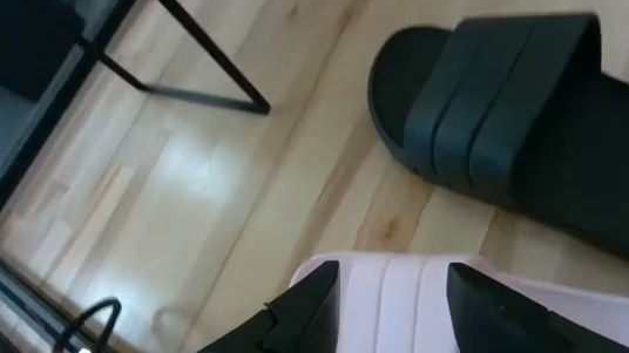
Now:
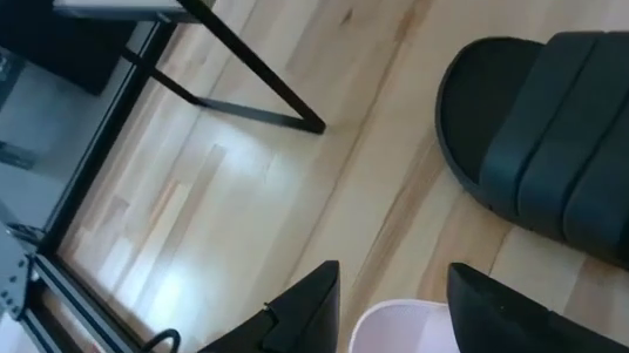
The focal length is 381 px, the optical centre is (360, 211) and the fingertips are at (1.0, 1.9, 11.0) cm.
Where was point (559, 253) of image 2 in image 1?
[473, 209]
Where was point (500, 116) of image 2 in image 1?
[421, 92]
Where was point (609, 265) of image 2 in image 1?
[513, 214]
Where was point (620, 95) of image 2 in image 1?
[508, 66]
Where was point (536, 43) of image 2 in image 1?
[446, 31]
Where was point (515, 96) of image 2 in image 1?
[432, 75]
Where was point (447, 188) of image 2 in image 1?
[379, 159]
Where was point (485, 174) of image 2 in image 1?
[407, 137]
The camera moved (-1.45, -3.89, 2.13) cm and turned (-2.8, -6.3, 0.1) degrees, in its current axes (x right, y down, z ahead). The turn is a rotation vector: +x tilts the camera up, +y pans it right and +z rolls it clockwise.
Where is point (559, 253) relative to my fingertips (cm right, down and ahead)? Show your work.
In image 1: (473, 209)
Lens distortion: small
With the camera's turn undone = (473, 209) rotated by (2.8, 6.3, -0.1) degrees = (521, 190)
Shift in y = 190 - 253 = -63 px
Pixels from centre = 190 - 211 = -21 px
Depth = (focal length * move down - pixels from centre * move ahead) / shift = (381 * (-3.89) - (-21) * 2.13) / (-63) = (-1482.09 - (-44.73)) / (-63) = -1437.36 / (-63) = 22.8 cm
Right of the camera: about 12.0 cm
Down from the camera: about 2.6 cm
From the fingertips = (right, down, depth) - fingertips = (12.0, 2.6, 22.8) - (1.0, 1.9, 11.0) = (11.0, 0.7, 11.8) cm
Would the fingertips close on that exact spot? no
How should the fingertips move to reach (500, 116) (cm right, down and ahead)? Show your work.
In image 1: (421, 92)
Lens distortion: small
With the camera's turn undone = (421, 92) rotated by (2.8, 6.3, -0.1) degrees = (466, 68)
Shift in y = 68 - 116 = -48 px
Pixels from centre = 68 - 211 = -143 px
Depth = (focal length * move down - pixels from centre * move ahead) / shift = (381 * (-3.89) - (-143) * 2.13) / (-48) = (-1482.09 - (-304.59)) / (-48) = -1177.5 / (-48) = 24.5 cm
Right of the camera = (x - centre x) * depth / focal length = (500 - 360) * 24.5 / 381 = 9.0 cm
Down from the camera = (y - centre y) * depth / focal length = (116 - 211) * 24.5 / 381 = -6.1 cm
From the fingertips = (right, down, depth) - fingertips = (9.0, -6.1, 24.5) - (1.0, 1.9, 11.0) = (8.0, -8.0, 13.5) cm
Would the fingertips close on that exact spot? no
